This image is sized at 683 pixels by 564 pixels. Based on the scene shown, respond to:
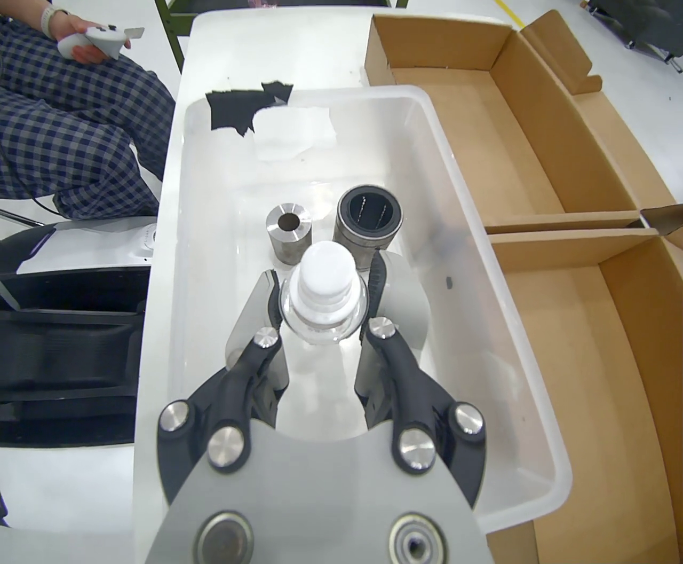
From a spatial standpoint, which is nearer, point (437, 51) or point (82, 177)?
point (437, 51)

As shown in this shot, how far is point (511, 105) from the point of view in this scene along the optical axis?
0.343 meters

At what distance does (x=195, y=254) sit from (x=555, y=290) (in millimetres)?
336

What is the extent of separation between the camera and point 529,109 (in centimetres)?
31.8

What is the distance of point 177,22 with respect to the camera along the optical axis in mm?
637

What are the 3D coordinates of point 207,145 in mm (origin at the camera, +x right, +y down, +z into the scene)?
(-107, -107, 214)

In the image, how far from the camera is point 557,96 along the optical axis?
0.280 meters

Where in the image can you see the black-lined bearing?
[368,221]

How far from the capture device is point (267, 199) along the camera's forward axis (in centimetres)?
27.6

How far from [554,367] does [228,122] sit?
363 millimetres

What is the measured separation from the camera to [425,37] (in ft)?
1.077

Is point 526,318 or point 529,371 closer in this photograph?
point 529,371

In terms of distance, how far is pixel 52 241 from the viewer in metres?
0.498

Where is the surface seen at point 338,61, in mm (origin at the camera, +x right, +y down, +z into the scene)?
(8, -317, 370)

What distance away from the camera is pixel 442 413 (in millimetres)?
71

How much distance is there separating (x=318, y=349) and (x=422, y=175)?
176 millimetres

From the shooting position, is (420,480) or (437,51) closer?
(420,480)

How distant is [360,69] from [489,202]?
27.2 centimetres

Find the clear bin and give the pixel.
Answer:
(511, 342)

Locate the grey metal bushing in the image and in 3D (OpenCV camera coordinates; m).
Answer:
(288,232), at (-0.036, -0.032, 0.206)
